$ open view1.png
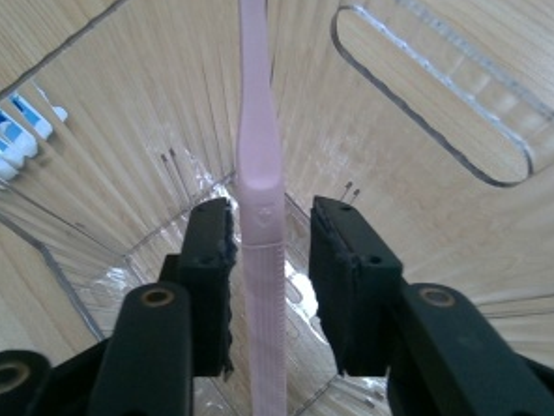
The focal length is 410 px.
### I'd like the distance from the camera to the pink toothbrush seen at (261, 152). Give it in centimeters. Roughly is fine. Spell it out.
nine centimetres

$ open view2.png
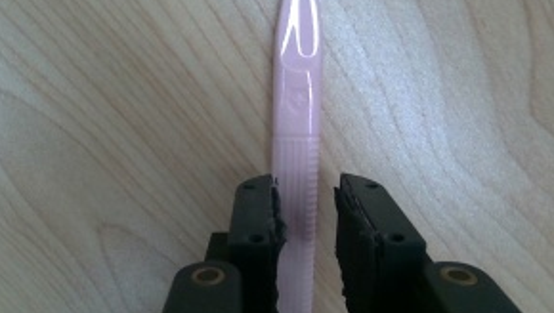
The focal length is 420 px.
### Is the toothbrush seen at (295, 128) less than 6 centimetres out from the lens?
no

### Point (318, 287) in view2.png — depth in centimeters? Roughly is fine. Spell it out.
twelve centimetres

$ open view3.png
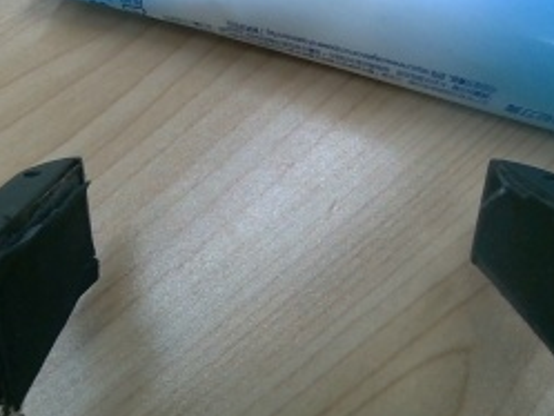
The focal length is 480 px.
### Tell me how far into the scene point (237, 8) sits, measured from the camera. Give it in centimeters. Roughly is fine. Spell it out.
twelve centimetres

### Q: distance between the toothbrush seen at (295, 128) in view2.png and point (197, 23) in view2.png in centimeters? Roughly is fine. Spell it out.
four centimetres

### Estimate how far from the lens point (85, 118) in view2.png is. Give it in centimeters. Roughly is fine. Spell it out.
eleven centimetres

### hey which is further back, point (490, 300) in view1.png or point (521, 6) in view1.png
point (521, 6) in view1.png

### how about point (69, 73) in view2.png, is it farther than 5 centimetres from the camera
yes

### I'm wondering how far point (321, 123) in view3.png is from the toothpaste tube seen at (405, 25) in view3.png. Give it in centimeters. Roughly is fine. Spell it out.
three centimetres

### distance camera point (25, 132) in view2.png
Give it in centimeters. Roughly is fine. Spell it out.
eleven centimetres

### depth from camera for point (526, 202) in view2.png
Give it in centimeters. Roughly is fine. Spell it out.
thirteen centimetres

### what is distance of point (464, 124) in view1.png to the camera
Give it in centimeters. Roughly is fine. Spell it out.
twenty-one centimetres

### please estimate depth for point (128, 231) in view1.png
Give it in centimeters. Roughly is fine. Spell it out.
sixteen centimetres

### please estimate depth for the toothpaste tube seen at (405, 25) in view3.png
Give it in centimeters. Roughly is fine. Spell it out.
eleven centimetres

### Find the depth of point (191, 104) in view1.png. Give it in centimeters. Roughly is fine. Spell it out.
thirteen centimetres

